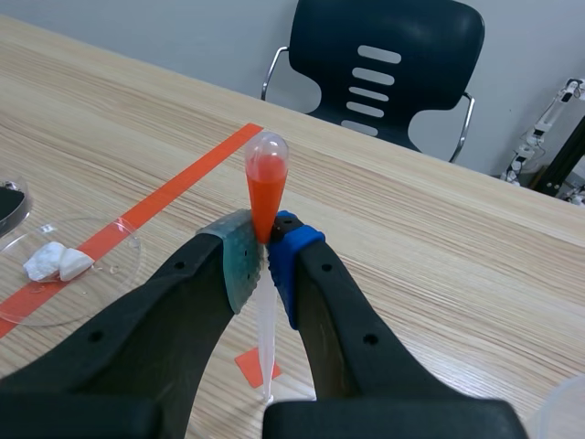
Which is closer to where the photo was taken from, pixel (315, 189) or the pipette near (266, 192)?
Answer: the pipette near (266, 192)
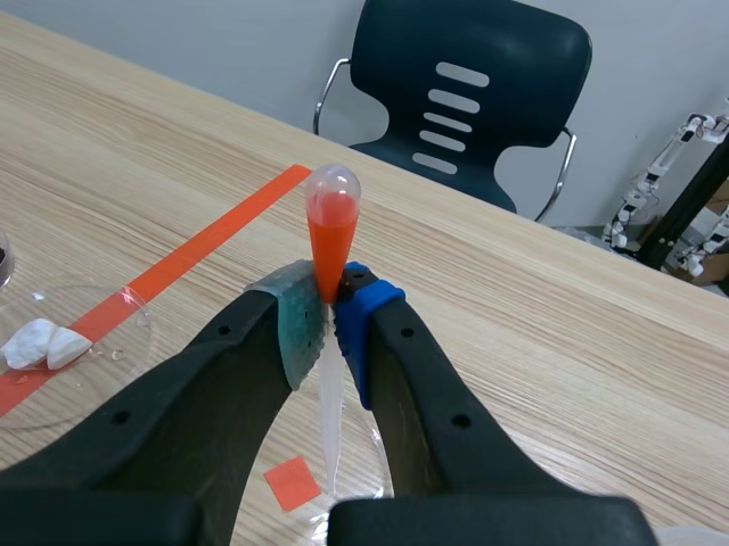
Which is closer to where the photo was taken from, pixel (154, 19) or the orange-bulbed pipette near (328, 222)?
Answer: the orange-bulbed pipette near (328, 222)
